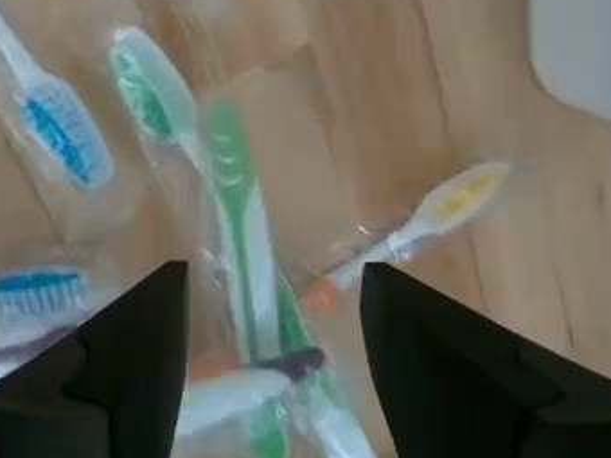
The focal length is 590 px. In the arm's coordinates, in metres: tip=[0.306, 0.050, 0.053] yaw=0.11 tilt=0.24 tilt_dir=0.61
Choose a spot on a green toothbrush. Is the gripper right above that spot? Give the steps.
Green toothbrush: pixel (230, 202)
Where the gripper would land: (210, 196)
Gap right in the picture ≈ 0.006 m
Gap up in the picture ≈ -0.002 m
Picture right, in the arm's axes = (cos(yaw), sin(yaw)) = (cos(0.11), sin(0.11)) = (0.994, 0.110)
Picture up, in the arm's axes = (-sin(yaw), cos(yaw)) = (-0.110, 0.994)
Move = gap right × picture right + gap up × picture up = 0.006 × (0.994, 0.110) + (-0.002) × (-0.110, 0.994) = (0.006, -0.001) m
Target = tip + move = (0.306, 0.050) + (0.006, -0.001) = (0.312, 0.049) m
Length of the move = √(0.006² + (-0.001)²) = 0.006 m
Lined up (within 0.02 m)? 0.006 < 0.02, so yes
